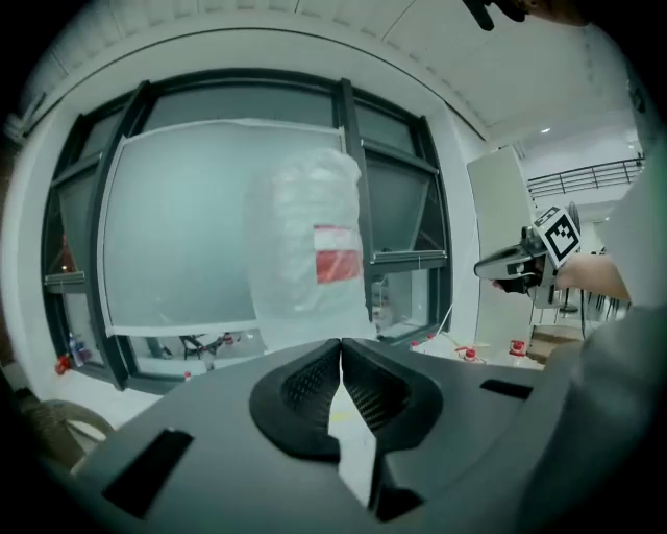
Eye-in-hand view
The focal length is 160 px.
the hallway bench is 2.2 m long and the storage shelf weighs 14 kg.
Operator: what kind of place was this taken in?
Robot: an indoor room with big windows
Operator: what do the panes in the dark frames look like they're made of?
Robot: glass
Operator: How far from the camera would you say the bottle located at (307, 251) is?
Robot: 0.254 metres
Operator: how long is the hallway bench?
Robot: the hallway bench is 2.2 m long.
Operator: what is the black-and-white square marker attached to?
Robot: the handheld device on the right
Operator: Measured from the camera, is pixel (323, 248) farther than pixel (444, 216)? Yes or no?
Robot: no
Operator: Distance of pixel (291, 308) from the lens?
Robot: 0.257 metres
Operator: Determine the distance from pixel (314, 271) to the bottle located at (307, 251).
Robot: 0.034 metres
